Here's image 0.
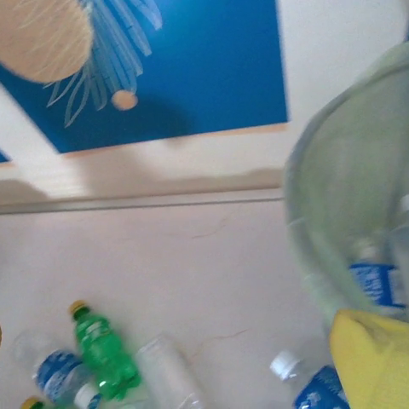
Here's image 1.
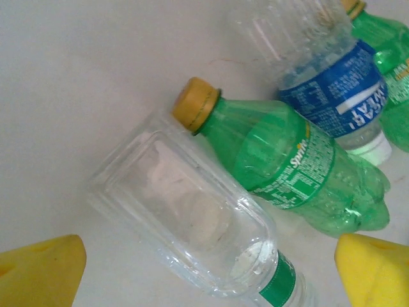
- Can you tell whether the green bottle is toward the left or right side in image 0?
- Left.
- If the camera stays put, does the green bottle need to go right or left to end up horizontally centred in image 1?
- Left.
